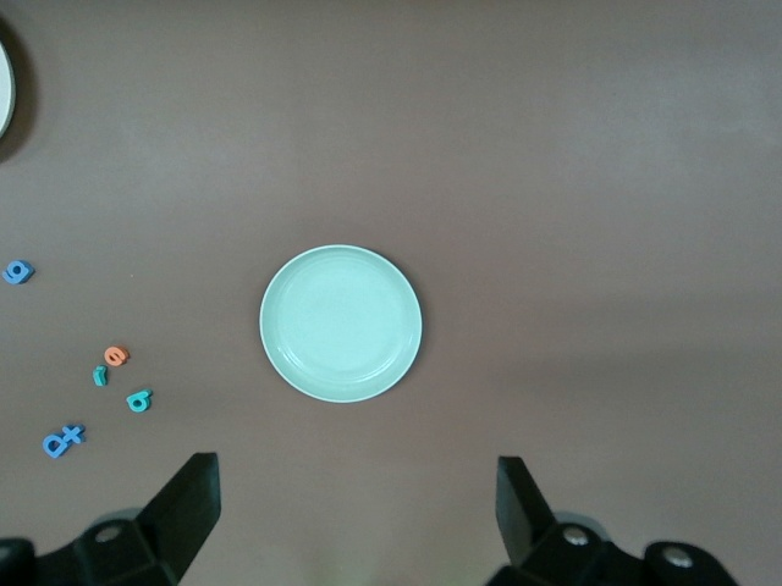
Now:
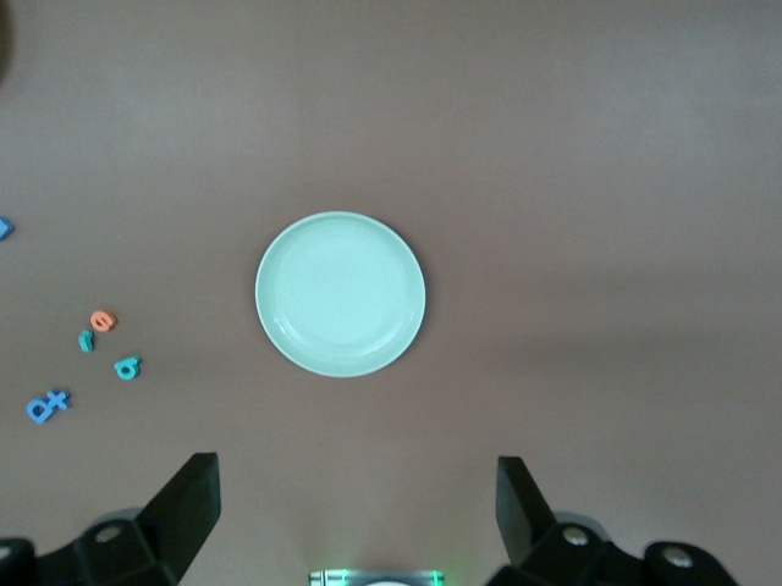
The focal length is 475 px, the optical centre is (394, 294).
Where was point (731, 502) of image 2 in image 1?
[738, 517]
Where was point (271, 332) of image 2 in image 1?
[276, 361]
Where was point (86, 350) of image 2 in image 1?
[100, 385]
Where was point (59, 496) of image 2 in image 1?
[72, 530]
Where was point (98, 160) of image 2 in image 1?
[112, 205]
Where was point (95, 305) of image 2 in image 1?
[109, 341]
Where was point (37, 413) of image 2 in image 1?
[52, 448]
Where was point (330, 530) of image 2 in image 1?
[338, 558]
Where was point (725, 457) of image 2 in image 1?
[727, 471]
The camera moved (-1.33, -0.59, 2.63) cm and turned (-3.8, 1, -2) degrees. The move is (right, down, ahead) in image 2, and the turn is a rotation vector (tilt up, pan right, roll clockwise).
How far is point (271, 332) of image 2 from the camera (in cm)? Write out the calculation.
In image 1: (276, 361)
Lens distortion: small
Without the rotation = (276, 361) rotated by (3.8, -1, 2) degrees = (266, 325)
Shift in y = 325 - 332 = -7 px, too small to triangulate
Depth ≈ 57.1 cm
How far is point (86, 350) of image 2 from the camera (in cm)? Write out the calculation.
In image 1: (100, 385)
Lens distortion: small
Without the rotation = (100, 385) rotated by (3.8, -1, 2) degrees = (89, 343)
Shift in y = 343 - 350 = -7 px, too small to triangulate
Depth ≈ 59.9 cm
